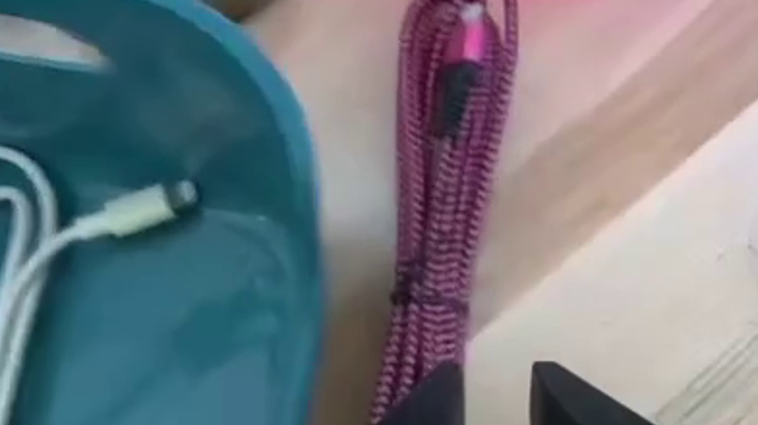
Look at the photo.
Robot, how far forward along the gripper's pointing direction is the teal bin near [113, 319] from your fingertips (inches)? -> Around 2.2 in forward.
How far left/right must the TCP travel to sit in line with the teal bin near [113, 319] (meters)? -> 0.097 m left, roughly.
